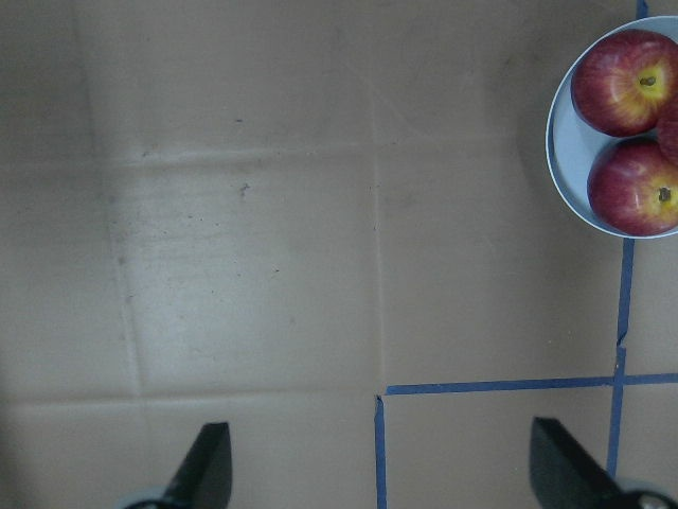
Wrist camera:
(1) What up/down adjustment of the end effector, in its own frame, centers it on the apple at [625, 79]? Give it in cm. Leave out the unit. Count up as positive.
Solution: 16.5
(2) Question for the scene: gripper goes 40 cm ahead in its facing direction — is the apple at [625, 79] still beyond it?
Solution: No
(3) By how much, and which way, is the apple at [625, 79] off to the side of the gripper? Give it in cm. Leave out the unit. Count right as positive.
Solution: 19.2
